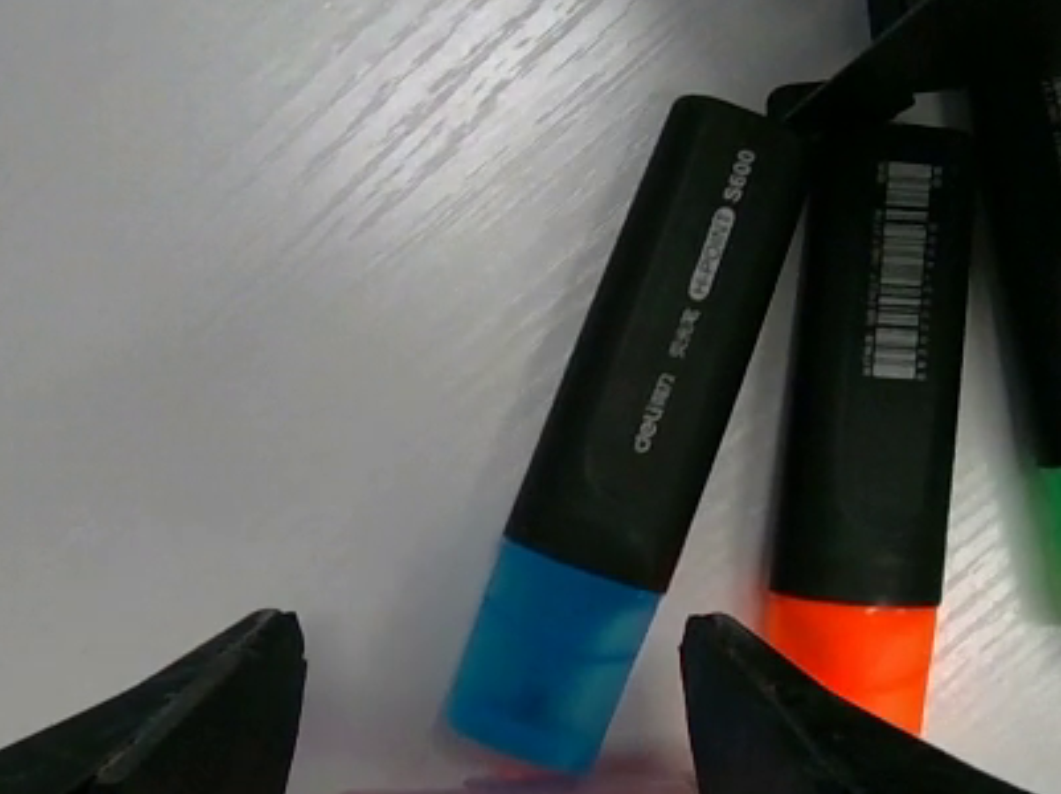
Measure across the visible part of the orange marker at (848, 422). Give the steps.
True size ~ 2.5 cm
Endpoints: (790, 417), (953, 433)
Size in the image = sqrt((953 - 790)**2 + (433 - 417)**2) = 164 px
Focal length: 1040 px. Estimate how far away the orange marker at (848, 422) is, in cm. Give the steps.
Depth = focal length * true size / size in the image = 1040 * 2.5 / 164 = 15.9 cm
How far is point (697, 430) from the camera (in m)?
0.157
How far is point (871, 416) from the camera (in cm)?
15.6
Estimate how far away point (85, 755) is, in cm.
9.2
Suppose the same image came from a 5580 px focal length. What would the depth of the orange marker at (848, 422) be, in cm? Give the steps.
Depth = focal length * true size / size in the image = 5580 * 2.5 / 164 = 85.1 cm
